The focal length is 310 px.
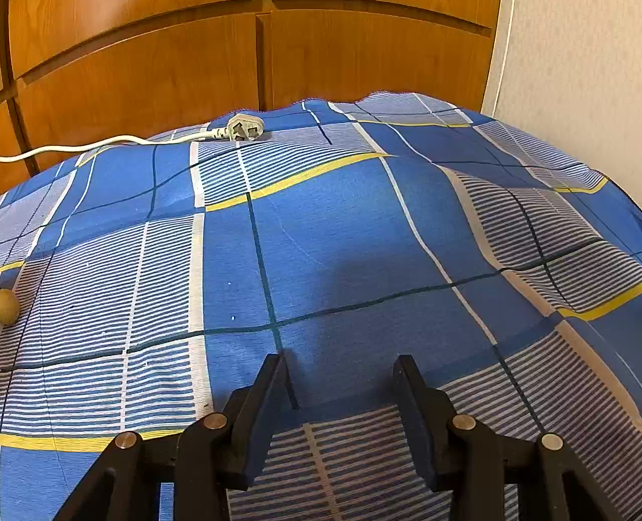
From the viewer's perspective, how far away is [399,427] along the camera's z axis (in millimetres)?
101

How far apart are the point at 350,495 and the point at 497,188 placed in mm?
200

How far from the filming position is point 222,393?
0.111m

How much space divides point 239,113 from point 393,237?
0.312 metres

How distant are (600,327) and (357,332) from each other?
15.5cm

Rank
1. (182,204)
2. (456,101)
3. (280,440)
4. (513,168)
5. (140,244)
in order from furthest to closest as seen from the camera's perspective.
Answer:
(456,101) → (513,168) → (182,204) → (140,244) → (280,440)

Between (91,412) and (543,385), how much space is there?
0.207 m

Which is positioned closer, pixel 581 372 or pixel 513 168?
pixel 581 372

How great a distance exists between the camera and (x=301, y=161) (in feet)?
0.700

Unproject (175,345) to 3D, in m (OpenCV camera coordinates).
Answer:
(-0.067, 0.038, 0.127)

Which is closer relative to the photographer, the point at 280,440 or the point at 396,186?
the point at 280,440

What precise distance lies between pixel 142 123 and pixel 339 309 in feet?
1.264

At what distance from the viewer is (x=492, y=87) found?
0.436 m

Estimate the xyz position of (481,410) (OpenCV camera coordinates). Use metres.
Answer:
(0.065, 0.061, 0.103)

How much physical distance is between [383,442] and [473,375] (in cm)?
5.1

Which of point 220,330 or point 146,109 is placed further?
point 146,109

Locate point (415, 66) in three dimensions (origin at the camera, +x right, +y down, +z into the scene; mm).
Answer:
(141, -307, 397)

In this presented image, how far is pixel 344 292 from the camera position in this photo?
0.497ft

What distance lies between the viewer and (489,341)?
0.128 m

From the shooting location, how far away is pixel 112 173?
247mm

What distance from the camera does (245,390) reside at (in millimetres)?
93

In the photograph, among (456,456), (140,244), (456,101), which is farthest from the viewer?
(456,101)

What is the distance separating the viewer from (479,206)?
0.181m
